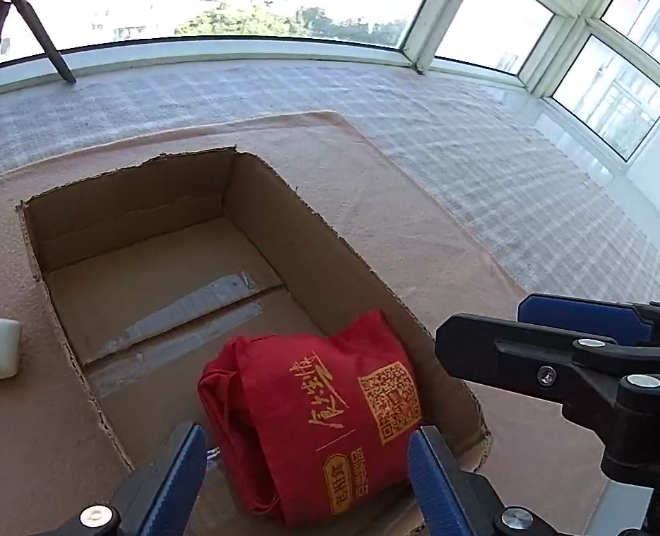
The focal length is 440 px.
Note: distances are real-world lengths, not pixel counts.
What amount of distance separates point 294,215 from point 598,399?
0.24 meters

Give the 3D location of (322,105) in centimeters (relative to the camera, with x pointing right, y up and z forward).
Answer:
(-0.8, 22.2, 56.6)

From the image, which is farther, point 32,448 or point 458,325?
point 32,448

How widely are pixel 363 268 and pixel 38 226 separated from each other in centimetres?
20.1

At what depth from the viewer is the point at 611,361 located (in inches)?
3.27

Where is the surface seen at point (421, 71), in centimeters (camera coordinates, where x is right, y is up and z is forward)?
(20.4, 43.6, 87.8)

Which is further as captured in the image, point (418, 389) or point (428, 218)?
point (428, 218)

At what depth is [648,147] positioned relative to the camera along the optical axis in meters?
1.14

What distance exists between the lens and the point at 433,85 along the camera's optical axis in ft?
2.75

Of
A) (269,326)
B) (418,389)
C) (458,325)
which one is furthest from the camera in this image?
(269,326)

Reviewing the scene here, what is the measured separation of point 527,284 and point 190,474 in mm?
435

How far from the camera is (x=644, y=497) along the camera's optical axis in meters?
0.30

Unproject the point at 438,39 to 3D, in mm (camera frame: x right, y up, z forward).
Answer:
(235, 496, 829)

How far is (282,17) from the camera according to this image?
631 mm

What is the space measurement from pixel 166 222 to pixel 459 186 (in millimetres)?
382

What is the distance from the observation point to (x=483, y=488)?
0.271ft

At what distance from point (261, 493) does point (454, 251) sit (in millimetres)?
317

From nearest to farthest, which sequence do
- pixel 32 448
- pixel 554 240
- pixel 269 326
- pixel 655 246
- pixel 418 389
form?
pixel 32 448, pixel 418 389, pixel 269 326, pixel 554 240, pixel 655 246

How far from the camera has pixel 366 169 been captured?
18.55 inches

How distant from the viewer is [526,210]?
58.1 cm

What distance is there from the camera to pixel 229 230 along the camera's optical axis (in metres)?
0.33

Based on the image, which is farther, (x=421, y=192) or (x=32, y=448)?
(x=421, y=192)

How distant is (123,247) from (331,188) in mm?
213
